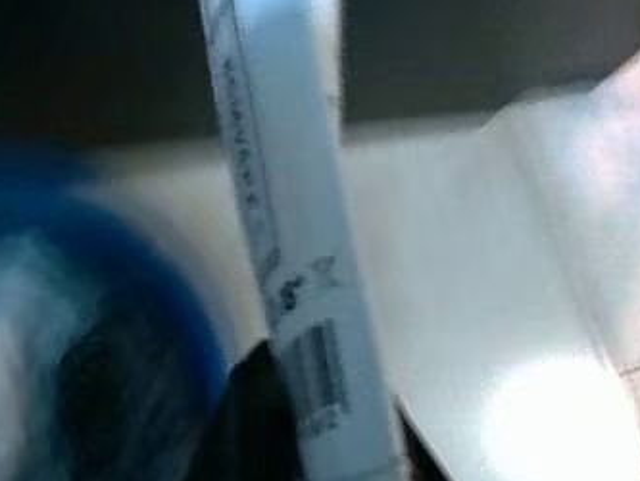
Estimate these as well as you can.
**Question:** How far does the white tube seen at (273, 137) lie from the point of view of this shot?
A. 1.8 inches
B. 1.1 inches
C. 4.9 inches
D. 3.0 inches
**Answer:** D

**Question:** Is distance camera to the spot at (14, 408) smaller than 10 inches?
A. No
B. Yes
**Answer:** A

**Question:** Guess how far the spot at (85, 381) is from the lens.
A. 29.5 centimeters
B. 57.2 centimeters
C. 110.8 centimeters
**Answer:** B

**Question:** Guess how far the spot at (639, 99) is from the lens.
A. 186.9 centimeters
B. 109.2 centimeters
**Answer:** B

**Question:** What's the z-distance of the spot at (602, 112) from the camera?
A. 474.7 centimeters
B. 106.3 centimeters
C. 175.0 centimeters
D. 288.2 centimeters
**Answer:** B

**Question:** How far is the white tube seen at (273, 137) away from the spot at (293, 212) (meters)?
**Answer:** 0.008 meters

